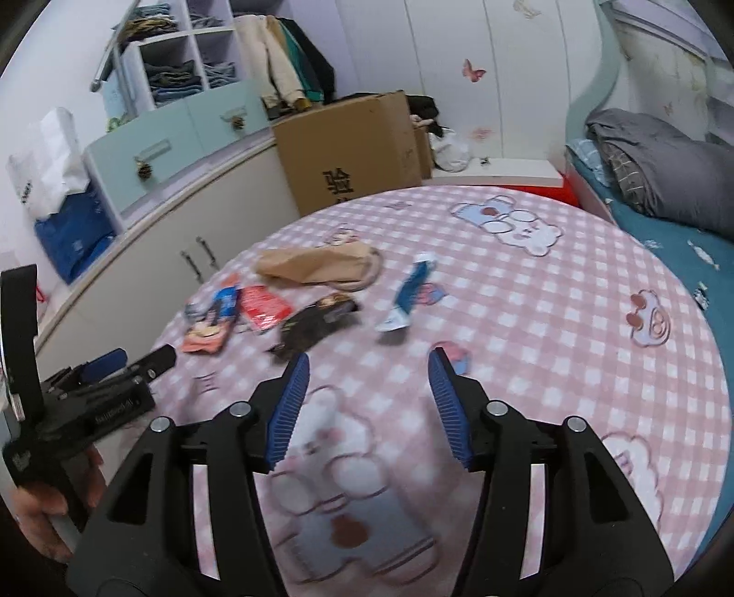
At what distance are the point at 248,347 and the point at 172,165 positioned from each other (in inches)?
31.26

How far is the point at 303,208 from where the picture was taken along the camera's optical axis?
1099 millimetres

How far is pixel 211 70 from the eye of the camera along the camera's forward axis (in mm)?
728

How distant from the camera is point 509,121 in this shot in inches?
45.54

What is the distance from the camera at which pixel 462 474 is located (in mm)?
116

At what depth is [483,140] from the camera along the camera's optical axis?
1.282 metres

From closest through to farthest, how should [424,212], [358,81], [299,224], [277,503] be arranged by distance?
[277,503] → [424,212] → [299,224] → [358,81]

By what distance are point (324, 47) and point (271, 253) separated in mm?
1479

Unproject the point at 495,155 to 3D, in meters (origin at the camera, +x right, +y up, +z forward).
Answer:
(0.685, 0.692, 1.314)

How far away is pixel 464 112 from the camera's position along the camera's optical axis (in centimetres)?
121.5

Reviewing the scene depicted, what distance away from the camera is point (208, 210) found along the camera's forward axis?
2.413 feet

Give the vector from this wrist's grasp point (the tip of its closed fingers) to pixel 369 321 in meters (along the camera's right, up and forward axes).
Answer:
(-0.001, 0.007, 0.089)

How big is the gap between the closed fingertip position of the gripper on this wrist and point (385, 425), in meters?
0.051

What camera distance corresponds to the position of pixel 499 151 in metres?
1.288

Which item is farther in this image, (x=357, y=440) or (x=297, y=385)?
(x=357, y=440)

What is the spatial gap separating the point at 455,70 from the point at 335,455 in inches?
61.52

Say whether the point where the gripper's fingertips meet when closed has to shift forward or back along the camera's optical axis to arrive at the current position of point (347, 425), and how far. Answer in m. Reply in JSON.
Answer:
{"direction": "forward", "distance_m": 0.026}

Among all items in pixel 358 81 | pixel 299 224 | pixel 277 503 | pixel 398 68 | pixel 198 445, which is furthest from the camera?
pixel 358 81

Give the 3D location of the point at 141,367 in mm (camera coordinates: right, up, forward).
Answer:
(-149, -55, 135)

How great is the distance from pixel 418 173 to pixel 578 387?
1097mm

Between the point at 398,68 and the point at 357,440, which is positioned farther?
the point at 398,68

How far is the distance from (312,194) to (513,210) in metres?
0.881

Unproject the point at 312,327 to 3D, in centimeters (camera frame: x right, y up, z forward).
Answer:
(-4.2, -3.3, 20.7)

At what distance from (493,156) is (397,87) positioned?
25.13 inches

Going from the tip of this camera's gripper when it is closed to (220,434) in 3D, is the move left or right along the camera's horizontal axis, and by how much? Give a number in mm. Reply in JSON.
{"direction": "left", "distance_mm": 42}

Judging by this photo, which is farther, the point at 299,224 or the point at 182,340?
the point at 299,224

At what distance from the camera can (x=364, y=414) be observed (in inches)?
6.23
